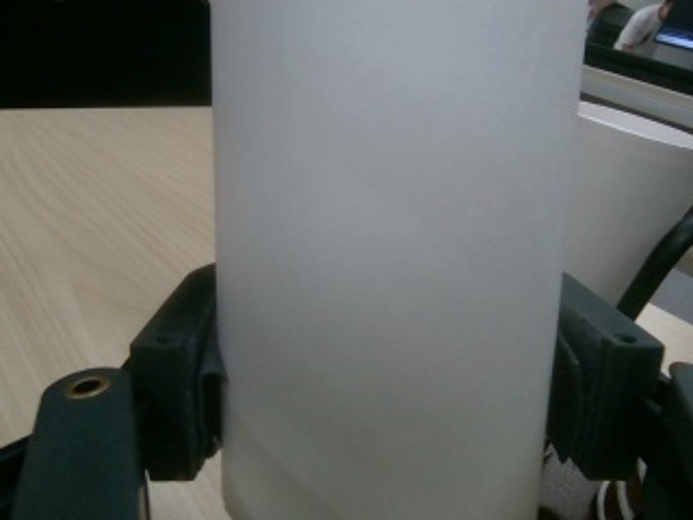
How far off is the spot at pixel (76, 319) from whoever took this picture? Roughly is fine. Reply in plain English. From the viewpoint of this photo, the spot at pixel (76, 319) is 22 cm away.
How far off is the spot at pixel (629, 124) from whoever took this picture? Roughly is fine. Reply in plain English. From the viewpoint of this photo, the spot at pixel (629, 124) is 16 cm away.
How far off is the spot at pixel (594, 217) from whoever took this picture? Roughly is fine. Reply in plain English. From the viewpoint of this photo, the spot at pixel (594, 217) is 15 cm away.
